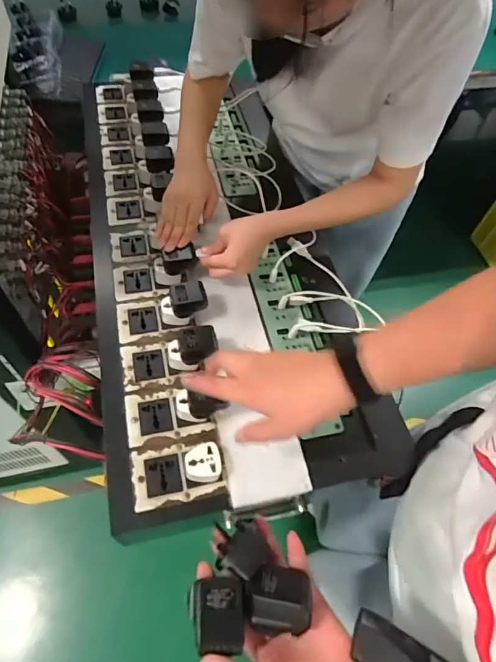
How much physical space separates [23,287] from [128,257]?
202 millimetres

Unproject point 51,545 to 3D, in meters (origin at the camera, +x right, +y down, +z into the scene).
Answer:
(-0.550, 0.586, 1.205)

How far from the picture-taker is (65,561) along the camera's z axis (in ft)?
3.925

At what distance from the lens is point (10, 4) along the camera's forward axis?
1.086 meters

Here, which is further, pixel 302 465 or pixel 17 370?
pixel 17 370

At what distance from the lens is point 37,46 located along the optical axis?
3.026 ft

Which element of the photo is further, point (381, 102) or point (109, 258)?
point (109, 258)

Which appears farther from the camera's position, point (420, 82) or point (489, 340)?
point (420, 82)

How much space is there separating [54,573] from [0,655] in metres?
0.187

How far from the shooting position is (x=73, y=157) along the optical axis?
96.2 cm

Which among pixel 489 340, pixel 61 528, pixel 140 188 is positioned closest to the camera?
pixel 489 340

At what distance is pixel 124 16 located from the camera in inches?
48.24

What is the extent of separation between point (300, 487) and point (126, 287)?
359mm

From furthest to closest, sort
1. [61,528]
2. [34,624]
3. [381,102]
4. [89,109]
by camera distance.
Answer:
[61,528]
[34,624]
[89,109]
[381,102]

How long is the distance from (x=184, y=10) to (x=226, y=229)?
1.047 m

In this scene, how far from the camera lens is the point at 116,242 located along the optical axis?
653 mm

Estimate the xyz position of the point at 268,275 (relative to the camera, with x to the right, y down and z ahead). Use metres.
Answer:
(0.031, -0.091, 0.672)

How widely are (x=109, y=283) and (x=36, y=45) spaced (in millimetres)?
736

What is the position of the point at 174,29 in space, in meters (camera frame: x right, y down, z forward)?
(-0.214, -0.875, 1.135)

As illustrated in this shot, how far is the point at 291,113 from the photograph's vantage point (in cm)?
63.5

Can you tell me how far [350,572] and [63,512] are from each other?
839 mm

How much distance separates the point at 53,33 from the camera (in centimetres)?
95.2

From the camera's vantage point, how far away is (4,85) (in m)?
0.739
